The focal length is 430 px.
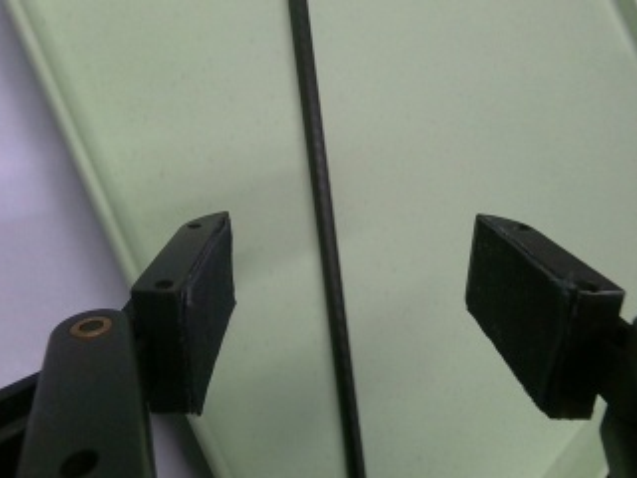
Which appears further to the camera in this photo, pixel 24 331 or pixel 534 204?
pixel 534 204

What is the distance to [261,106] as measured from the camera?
14.3 cm

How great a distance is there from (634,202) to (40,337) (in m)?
0.30

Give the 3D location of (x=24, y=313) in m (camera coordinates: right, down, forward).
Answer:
(-0.070, 0.018, 0.101)

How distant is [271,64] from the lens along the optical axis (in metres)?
0.15

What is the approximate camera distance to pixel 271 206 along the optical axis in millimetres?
136

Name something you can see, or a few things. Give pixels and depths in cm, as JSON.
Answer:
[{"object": "black chopstick", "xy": [325, 259], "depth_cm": 14.1}]

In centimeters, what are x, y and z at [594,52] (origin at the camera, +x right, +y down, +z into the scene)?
(18.0, -12.2, 28.5)

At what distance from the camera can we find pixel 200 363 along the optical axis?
0.243 ft

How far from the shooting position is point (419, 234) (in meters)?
0.17

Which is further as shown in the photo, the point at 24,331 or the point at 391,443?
the point at 391,443

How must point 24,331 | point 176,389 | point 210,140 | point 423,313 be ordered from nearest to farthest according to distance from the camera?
point 176,389 → point 24,331 → point 210,140 → point 423,313

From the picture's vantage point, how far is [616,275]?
232 mm

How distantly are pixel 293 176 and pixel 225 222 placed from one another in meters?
0.05

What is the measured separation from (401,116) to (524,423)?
0.13 m

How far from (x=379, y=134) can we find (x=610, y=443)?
126 mm

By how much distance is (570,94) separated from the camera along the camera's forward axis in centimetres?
25.5

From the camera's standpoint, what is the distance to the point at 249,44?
0.15 metres
